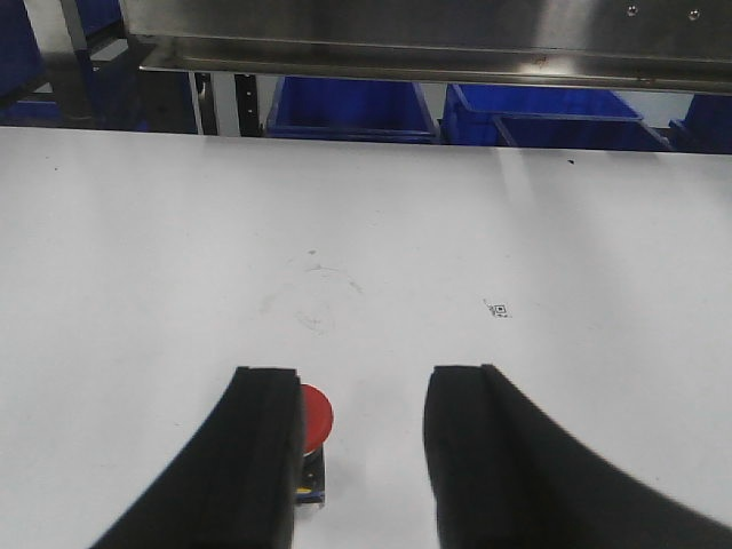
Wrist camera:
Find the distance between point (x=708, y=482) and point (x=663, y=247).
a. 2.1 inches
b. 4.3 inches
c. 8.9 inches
c. 8.9 inches
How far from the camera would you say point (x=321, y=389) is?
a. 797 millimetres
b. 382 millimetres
b. 382 millimetres
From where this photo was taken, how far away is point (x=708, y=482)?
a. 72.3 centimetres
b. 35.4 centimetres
b. 35.4 centimetres
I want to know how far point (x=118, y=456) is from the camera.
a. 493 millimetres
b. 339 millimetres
b. 339 millimetres
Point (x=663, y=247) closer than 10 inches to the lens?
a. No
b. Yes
a. No
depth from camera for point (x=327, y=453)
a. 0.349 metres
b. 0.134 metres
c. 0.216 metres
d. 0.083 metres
a. 0.349 metres
